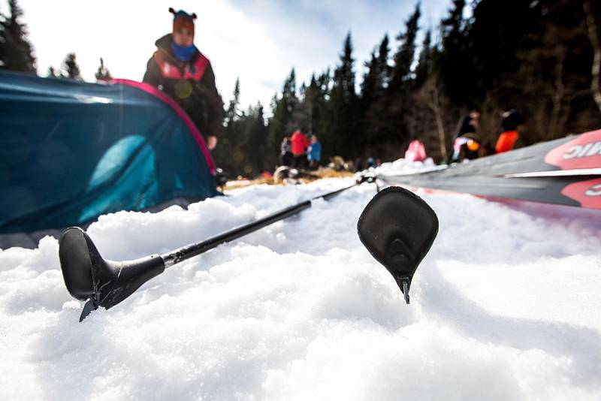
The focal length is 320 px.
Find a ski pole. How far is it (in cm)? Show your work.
Location: (137, 272)
Edges: (65, 281), (372, 180)
Apparent size = √((372 − 65)² + (281 − 180)²) = 323 px
Actual size ≈ 54.6 cm
Depth = focal length × actual size / apparent size = 320 × 54.6 / 323 = 54.1 cm
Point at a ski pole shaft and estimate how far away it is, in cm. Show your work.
Location: (242, 230)
Edges: (164, 261), (359, 183)
Apparent size = √((359 − 164)² + (261 − 183)²) = 210 px
Actual size ≈ 45.0 cm
Depth = focal length × actual size / apparent size = 320 × 45.0 / 210 = 68.6 cm
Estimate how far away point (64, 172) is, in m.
1.007
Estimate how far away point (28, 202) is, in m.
0.931
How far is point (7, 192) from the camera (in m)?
0.905
